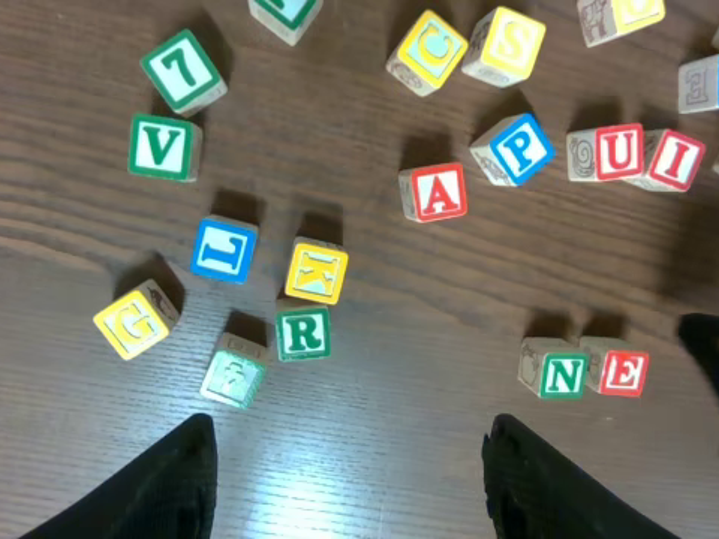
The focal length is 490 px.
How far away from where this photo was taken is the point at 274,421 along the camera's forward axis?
315 millimetres

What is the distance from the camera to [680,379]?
356 mm

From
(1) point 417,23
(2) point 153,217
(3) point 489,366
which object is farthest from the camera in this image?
(3) point 489,366

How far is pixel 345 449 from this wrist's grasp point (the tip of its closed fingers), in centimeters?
24.7

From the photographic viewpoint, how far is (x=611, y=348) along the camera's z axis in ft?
1.045

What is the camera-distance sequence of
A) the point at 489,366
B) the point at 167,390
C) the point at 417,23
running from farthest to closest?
the point at 489,366
the point at 167,390
the point at 417,23

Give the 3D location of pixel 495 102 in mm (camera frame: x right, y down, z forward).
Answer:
(82, -102, 298)

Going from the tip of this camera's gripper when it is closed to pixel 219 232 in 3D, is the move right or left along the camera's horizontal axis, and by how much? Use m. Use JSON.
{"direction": "left", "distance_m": 0.071}

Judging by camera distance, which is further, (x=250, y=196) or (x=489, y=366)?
(x=489, y=366)

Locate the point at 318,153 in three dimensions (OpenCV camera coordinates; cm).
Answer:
(-2.5, -6.9, 28.7)

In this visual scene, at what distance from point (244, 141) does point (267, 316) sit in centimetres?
10.6

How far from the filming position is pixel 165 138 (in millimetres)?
245

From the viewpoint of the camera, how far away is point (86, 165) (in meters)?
0.269

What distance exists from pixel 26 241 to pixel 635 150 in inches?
14.01

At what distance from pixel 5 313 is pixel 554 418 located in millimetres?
361

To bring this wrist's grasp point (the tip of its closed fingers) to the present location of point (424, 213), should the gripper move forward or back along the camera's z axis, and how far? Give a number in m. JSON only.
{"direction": "forward", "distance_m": 0.179}

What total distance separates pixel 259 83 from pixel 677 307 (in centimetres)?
31.8

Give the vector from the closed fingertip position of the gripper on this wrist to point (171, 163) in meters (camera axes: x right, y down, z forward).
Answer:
(-0.093, -0.088, 0.152)

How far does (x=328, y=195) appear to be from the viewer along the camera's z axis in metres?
0.293

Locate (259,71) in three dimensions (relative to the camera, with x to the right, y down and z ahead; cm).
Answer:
(-5.7, -11.3, 27.4)

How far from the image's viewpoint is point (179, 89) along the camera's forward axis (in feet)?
0.794

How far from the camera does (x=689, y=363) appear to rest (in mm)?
355

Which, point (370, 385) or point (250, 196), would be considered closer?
point (250, 196)

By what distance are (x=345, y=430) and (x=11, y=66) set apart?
0.288m

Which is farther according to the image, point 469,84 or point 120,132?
point 469,84

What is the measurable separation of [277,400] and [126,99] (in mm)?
201

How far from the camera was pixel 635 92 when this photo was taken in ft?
1.020
